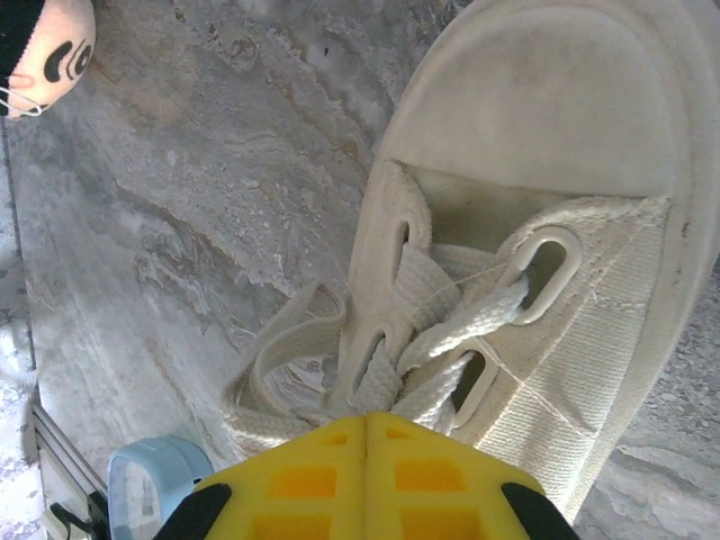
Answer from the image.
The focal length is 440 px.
alignment offset from the gripper axis to the shoe at [536, 248]: Right: 3.7cm, then up: 3.6cm
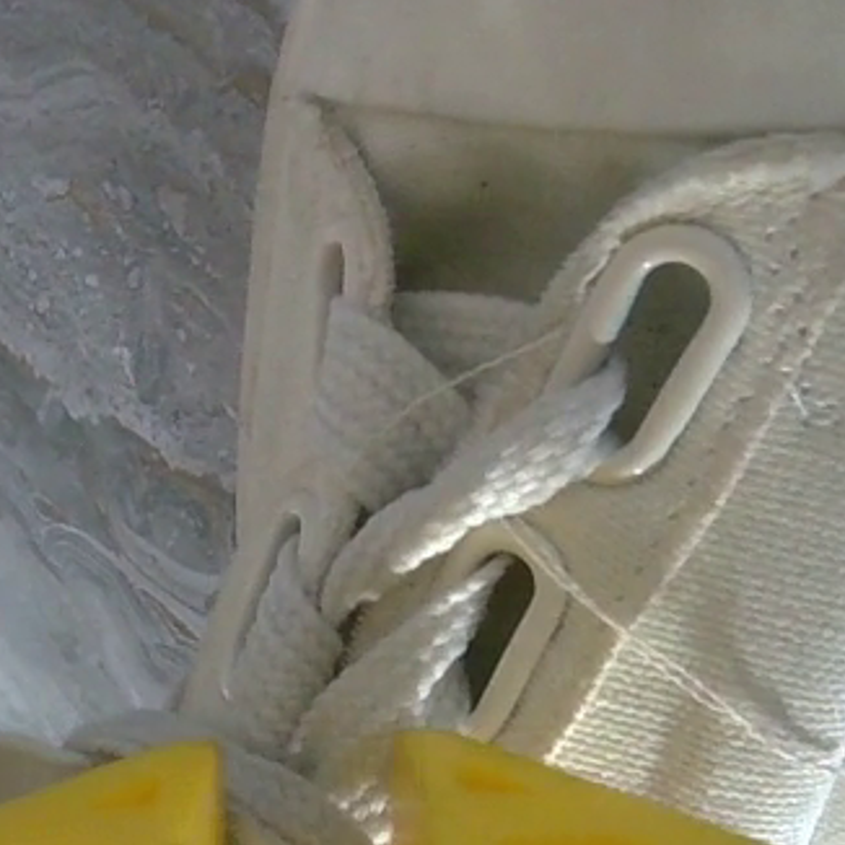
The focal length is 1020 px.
alignment offset from the gripper axis to the shoe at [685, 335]: Right: 3.1cm, then up: 4.1cm
